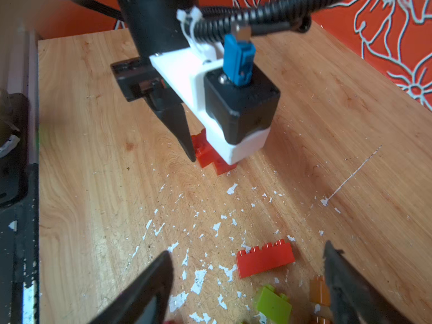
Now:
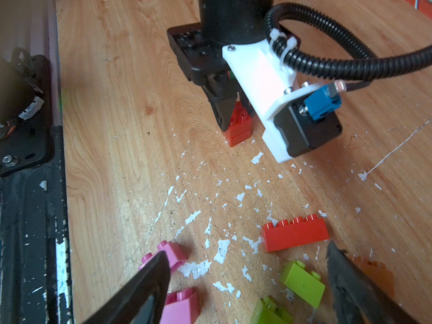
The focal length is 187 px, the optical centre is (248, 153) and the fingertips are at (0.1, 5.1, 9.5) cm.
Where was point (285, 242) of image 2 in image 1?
[258, 267]
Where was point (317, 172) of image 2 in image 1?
[286, 199]
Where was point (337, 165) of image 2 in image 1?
[303, 193]
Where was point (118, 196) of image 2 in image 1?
[95, 232]
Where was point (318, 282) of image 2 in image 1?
[286, 303]
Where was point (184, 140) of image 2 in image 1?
[164, 174]
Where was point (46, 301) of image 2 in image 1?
out of view
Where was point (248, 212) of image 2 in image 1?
[223, 241]
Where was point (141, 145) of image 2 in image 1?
[121, 180]
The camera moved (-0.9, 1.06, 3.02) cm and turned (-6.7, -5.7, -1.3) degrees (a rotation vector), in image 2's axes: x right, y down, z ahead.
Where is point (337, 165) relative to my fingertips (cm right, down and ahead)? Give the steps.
In image 1: (303, 193)
Lens distortion: small
Corrected for the turn = (303, 193) rotated by (6.7, 5.7, 1.3) degrees = (322, 173)
Disparity in x = 322 - 337 = -15 px
Pixels from centre = 322 - 248 = 74 px
Depth = (focal length * move right - pixels from centre * move ahead) / disparity = (187 * (-0.9) - 74 * 3.02) / (-15) = (-168.3 - 223.48) / (-15) = -391.78 / (-15) = 26.1 cm
Right of the camera = (x - centre x) * depth / focal length = (337 - 248) * 26.1 / 187 = 12.4 cm
Down from the camera = (y - centre y) * depth / focal length = (165 - 153) * 26.1 / 187 = 1.7 cm
From the fingertips = (right, down, depth) - fingertips = (12.4, 1.7, 26.1) - (0.1, 5.1, 9.5) = (12.3, -3.4, 16.6) cm
Is that point where the fingertips would close? no
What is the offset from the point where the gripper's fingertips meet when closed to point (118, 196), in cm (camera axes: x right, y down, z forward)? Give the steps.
In image 1: (95, 232)
Lens distortion: small
Corrected for the turn = (95, 232) rotated by (6.7, 5.7, 1.3) degrees = (127, 200)
Disparity in x = 127 - 118 = 9 px, too small to triangulate
Depth ≈ 22.6 cm
Right of the camera ≈ -15.6 cm
Down from the camera ≈ 4.8 cm
From the fingertips = (right, down, depth) - fingertips = (-15.6, 4.8, 22.6) - (0.1, 5.1, 9.5) = (-15.7, -0.3, 13.1) cm
Is that point where the fingertips would close? no
